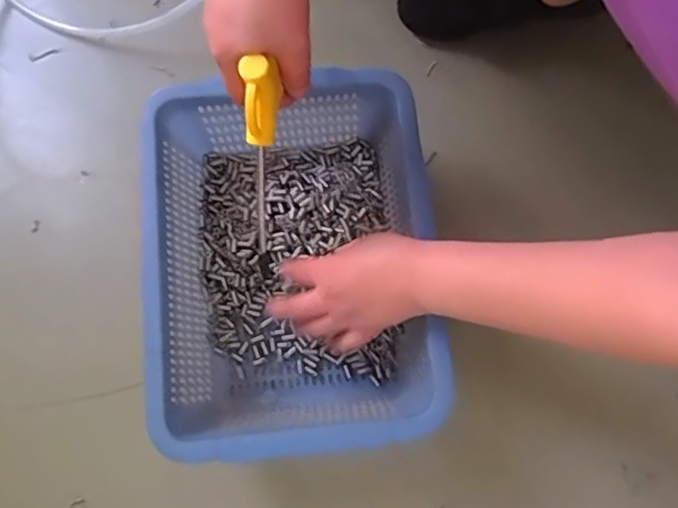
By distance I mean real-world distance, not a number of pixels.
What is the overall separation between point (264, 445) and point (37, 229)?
0.320m

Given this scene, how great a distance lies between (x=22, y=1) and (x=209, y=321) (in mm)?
412

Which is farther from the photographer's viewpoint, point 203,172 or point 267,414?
point 203,172

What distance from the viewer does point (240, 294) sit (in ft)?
1.742

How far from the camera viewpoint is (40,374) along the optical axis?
53.1cm

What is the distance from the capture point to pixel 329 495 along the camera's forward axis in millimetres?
506

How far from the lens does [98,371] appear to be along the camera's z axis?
21.04 inches

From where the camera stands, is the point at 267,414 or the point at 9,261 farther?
the point at 9,261

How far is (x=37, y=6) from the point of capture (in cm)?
62.8

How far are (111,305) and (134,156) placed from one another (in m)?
0.157

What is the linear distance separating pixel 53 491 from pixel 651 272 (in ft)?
1.647

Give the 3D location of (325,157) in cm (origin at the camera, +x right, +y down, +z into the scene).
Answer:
(-1.3, -9.4, 56.6)

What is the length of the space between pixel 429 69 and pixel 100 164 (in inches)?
13.73

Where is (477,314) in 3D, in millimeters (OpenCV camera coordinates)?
(91, 39, 376)

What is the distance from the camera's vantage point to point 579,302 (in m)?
0.315

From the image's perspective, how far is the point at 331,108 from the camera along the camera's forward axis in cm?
52.7

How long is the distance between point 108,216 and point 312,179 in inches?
8.08

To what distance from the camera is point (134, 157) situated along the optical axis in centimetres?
60.2

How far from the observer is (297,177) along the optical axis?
21.75 inches

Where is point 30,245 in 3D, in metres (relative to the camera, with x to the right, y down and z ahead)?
(-0.294, -0.008, 0.564)
